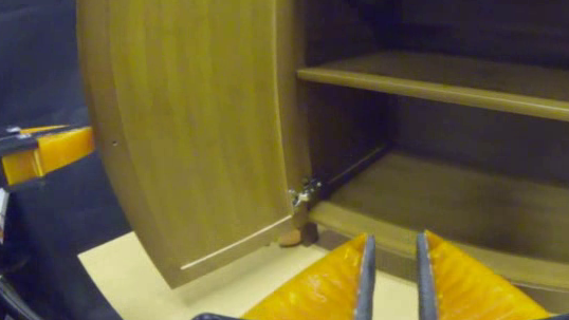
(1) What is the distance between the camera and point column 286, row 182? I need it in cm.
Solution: The camera is 49.2cm from point column 286, row 182.
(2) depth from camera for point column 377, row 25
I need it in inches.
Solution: Estimated at 19.8in.
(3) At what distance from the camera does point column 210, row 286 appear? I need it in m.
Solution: Maybe 0.521m.
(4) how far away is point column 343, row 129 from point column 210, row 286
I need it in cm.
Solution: Looks like 37.5cm.
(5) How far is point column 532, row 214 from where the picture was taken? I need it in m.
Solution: Looks like 0.429m.
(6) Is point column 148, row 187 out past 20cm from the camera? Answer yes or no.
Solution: yes
